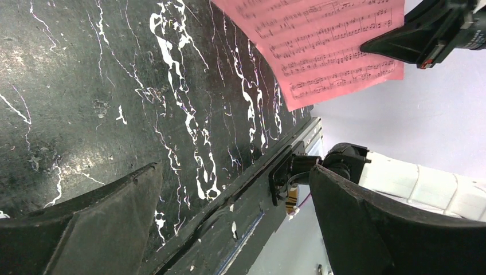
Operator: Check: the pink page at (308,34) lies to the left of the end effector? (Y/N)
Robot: N
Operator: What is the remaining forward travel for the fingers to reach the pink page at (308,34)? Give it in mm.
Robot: ~269 millimetres
